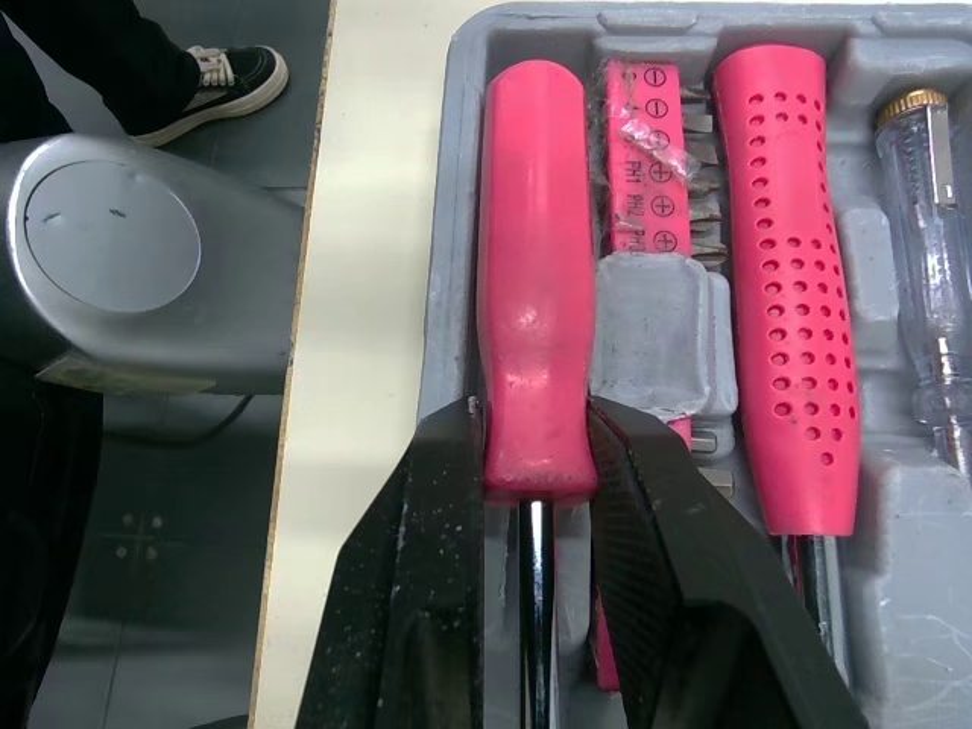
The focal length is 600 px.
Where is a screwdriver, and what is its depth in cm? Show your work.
Position in the image: (535, 348)
Endpoints: (486, 395), (586, 394)
Span in the image = √((586 − 486)² + (395 − 394)²) = 100 px
True span ≈ 1.6 cm
Distance from the camera = focal length × true span ÷ span in the image = 600 × 1.6 ÷ 100 = 9.6 cm
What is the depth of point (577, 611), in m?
0.10
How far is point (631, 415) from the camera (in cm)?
9.0
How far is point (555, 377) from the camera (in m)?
0.09
